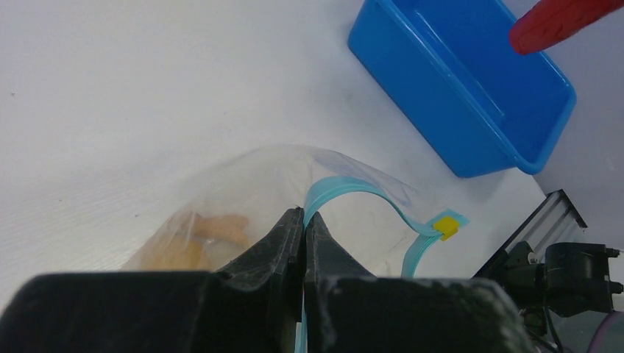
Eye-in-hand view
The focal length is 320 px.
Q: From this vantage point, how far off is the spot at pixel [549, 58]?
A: About 59.5 cm.
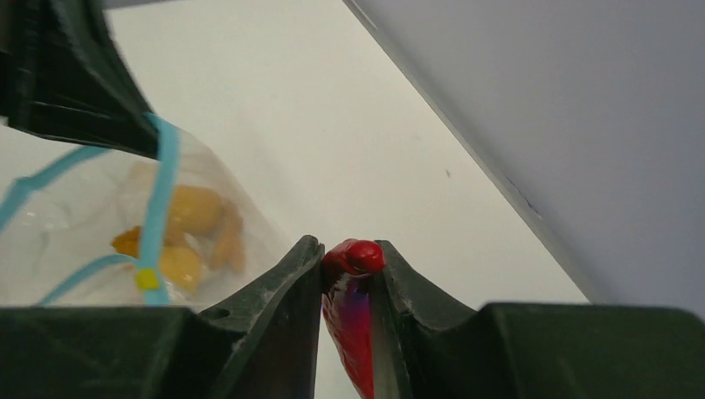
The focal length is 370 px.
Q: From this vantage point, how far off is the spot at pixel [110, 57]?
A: About 24.4 cm.
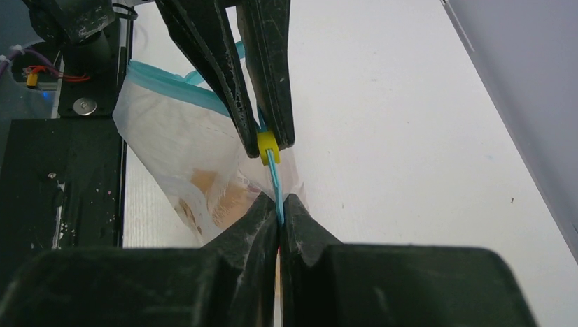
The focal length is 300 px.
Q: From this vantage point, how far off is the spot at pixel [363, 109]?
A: About 54.4 cm.
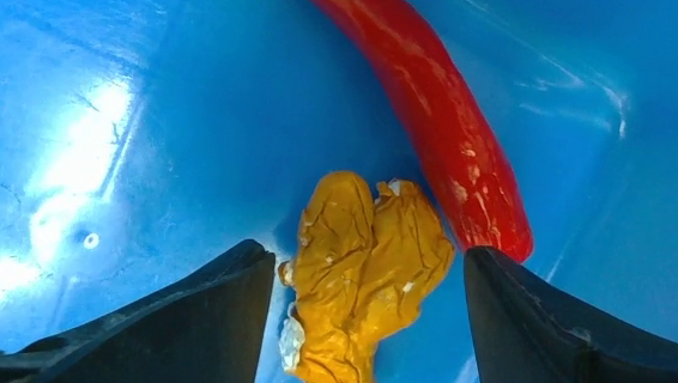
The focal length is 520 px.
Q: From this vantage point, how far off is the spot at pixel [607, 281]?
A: About 18.1 cm.
